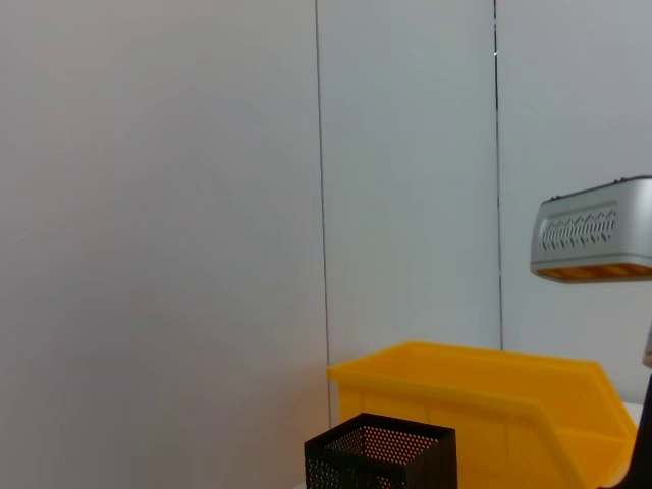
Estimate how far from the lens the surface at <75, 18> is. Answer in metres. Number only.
0.420

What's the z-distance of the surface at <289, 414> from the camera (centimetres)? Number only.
57.8

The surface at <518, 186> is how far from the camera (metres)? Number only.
0.908

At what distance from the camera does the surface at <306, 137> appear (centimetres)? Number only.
59.9

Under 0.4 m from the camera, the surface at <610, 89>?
no

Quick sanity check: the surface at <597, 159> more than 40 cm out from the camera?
yes

